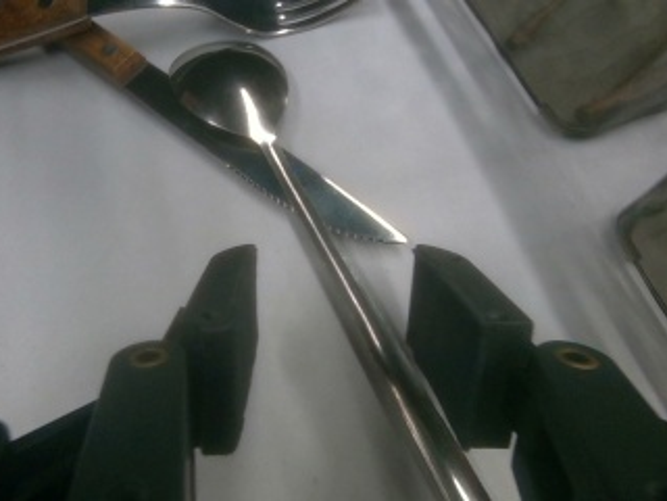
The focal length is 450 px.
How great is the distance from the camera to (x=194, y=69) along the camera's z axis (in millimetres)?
148

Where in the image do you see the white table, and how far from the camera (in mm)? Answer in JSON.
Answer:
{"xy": [9, 259], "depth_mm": 127}

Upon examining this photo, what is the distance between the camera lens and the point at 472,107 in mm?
150

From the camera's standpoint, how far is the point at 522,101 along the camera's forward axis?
0.495 feet

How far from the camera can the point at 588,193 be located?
0.138 meters

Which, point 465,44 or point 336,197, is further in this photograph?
point 465,44

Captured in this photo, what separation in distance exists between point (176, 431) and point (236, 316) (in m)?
0.024

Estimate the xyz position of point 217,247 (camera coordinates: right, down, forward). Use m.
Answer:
(-0.034, -0.001, 0.130)

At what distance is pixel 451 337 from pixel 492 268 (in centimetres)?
5.4

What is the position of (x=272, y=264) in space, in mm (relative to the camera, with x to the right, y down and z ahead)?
(-18, 4, 128)

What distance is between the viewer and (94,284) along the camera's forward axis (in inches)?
4.92

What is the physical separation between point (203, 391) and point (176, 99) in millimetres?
108

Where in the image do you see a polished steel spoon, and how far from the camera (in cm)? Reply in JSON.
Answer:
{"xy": [269, 157], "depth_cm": 13.7}

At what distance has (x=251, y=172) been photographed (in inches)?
5.38

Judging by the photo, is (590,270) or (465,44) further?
(465,44)

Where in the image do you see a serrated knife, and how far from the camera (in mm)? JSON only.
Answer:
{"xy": [311, 205], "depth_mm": 133}

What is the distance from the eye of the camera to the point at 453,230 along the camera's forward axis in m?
0.133

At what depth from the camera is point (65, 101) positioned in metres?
0.149

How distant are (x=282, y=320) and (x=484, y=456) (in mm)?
59

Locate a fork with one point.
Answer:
(269, 9)
